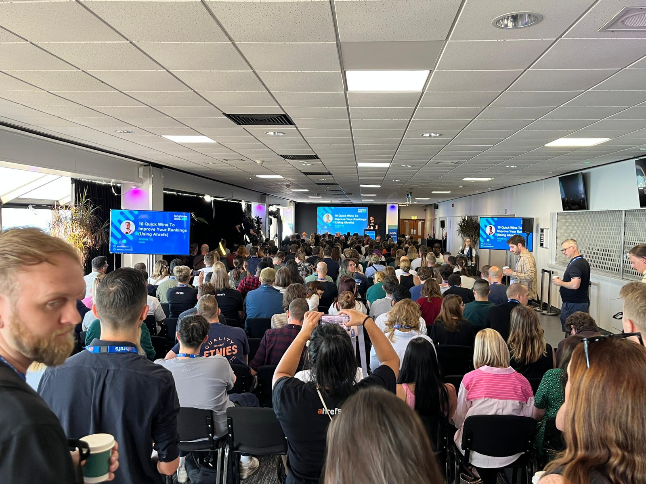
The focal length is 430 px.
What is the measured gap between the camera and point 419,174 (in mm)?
11250

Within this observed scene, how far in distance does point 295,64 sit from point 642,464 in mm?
3047

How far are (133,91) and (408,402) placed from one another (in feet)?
12.0

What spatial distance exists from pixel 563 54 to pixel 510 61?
1.09ft

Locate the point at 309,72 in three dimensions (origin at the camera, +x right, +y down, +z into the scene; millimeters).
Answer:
(-108, -1353, 3412)

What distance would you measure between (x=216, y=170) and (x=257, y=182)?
325 centimetres

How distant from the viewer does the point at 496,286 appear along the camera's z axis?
6164 mm

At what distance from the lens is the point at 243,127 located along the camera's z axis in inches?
221

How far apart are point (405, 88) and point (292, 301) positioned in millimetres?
2172

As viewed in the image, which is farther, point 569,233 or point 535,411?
point 569,233

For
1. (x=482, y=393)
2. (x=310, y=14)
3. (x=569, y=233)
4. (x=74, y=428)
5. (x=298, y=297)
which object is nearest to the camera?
(x=74, y=428)

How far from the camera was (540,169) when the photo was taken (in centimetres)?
961

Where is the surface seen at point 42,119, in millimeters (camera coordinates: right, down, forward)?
(-3529, -1539, 5398)

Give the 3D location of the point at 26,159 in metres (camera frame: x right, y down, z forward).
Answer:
(-4.28, -1.19, 6.20)

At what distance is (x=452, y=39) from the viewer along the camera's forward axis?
2.72 meters

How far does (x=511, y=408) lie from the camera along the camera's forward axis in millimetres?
2791

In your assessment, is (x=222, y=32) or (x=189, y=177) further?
(x=189, y=177)

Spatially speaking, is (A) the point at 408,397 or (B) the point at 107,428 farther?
(A) the point at 408,397

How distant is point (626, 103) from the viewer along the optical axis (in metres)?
4.15

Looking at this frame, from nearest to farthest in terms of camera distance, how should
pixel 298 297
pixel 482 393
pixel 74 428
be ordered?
pixel 74 428
pixel 482 393
pixel 298 297

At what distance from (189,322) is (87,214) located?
6707mm

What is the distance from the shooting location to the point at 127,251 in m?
7.63

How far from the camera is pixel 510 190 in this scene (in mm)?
14508
